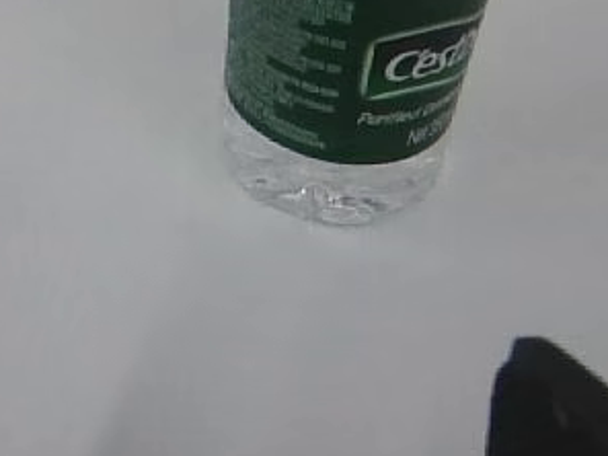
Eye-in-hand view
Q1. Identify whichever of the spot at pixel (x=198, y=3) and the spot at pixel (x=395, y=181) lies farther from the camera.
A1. the spot at pixel (x=198, y=3)

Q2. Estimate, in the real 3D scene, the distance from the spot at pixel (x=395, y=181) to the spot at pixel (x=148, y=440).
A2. about 8.6 cm

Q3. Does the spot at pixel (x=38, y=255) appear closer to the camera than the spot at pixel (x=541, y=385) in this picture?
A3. no

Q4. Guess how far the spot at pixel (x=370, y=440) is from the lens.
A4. about 22.0 cm

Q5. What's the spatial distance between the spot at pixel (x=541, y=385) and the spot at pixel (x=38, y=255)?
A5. about 16.5 cm

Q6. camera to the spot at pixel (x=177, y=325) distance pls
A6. about 23.5 cm

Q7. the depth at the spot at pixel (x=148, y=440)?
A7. about 21.5 cm

